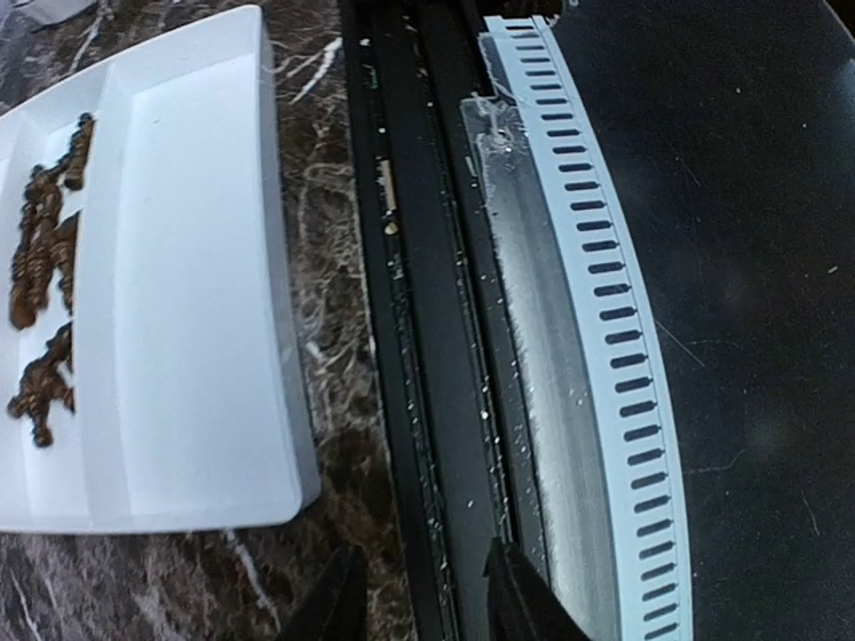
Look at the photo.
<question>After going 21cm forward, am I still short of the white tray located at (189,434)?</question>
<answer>no</answer>
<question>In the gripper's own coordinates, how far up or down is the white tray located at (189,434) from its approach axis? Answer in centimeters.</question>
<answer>Go 3.6cm down.</answer>
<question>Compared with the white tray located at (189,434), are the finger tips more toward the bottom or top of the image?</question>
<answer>The finger tips are nearer the bottom of the image than the white tray located at (189,434).</answer>
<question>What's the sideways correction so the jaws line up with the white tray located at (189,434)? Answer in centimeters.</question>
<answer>10.7cm left or so.</answer>
